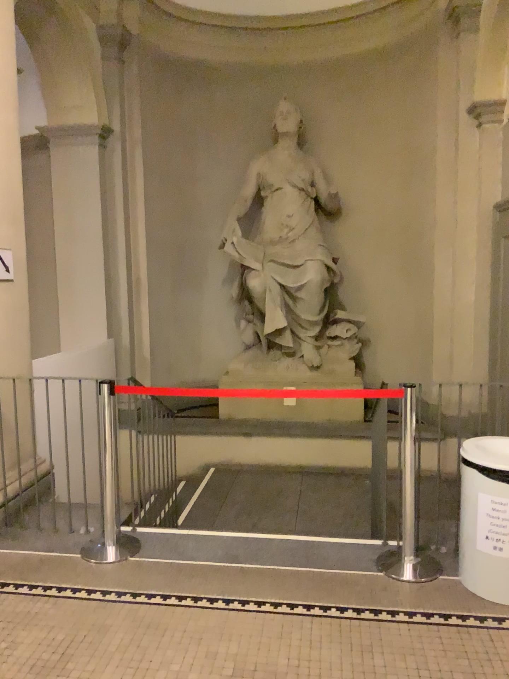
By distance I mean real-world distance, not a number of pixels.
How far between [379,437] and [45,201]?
3.10 metres

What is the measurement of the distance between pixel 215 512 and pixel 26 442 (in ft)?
5.80

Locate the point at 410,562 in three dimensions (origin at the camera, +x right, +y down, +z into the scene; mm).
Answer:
(854, 1247, 3047)

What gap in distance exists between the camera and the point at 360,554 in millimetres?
3193

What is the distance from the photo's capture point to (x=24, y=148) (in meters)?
4.09

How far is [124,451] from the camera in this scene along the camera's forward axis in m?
3.64

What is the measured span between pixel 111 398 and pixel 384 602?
1.84 m

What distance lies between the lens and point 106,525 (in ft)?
11.1

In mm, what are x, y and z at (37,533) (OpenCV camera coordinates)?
(-1338, 1244, 3479)

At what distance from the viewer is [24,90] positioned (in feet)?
13.6

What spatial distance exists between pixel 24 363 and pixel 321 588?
8.41 ft

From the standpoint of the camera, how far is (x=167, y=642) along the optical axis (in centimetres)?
249

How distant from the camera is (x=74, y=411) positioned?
355 centimetres

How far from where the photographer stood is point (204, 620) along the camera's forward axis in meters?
2.61

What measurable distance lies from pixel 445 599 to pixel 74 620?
178 centimetres

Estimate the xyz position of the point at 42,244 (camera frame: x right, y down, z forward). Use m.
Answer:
(-1.64, -0.68, 4.37)

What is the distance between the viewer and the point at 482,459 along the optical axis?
8.98 feet
